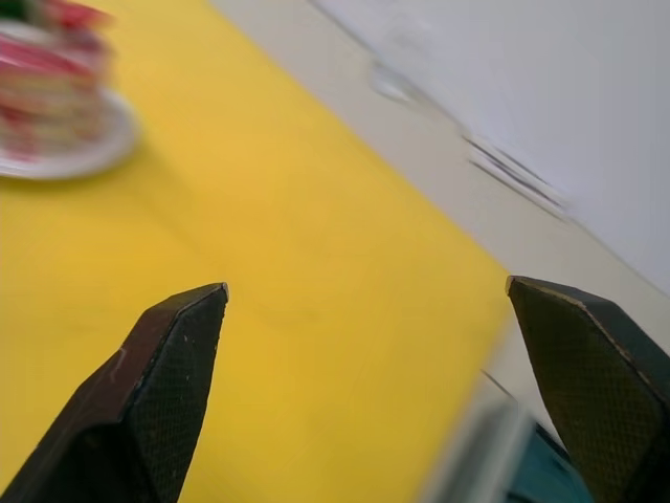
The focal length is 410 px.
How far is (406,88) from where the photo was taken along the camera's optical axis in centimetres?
61.3

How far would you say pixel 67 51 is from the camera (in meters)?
0.19

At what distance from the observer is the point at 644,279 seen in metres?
0.60

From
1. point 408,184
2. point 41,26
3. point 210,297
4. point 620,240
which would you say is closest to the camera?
point 210,297

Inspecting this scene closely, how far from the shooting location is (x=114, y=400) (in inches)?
2.27

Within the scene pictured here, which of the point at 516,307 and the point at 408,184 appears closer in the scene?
the point at 516,307

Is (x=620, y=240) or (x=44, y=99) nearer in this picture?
(x=44, y=99)

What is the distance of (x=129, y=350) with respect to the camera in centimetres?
6.7

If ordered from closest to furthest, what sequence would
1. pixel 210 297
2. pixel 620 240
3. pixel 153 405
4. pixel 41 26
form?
pixel 153 405, pixel 210 297, pixel 41 26, pixel 620 240

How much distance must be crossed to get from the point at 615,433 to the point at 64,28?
25.5 cm

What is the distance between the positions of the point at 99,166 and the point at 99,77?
52mm

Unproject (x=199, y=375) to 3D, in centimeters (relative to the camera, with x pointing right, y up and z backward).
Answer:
(-2.7, -2.5, -8.2)

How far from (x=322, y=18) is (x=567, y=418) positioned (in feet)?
2.22

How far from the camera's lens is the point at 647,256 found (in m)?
0.59

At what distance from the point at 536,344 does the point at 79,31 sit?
23.7cm

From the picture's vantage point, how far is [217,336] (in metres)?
0.10

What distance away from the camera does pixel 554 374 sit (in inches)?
3.25

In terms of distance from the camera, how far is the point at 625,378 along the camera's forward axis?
0.06 meters

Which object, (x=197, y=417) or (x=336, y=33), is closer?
(x=197, y=417)

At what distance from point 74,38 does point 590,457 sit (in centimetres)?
25.3

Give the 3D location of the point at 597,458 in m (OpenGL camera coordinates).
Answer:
(0.045, -0.036, -0.069)

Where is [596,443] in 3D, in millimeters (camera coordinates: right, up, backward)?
(45, -33, -69)

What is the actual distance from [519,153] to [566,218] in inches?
4.69
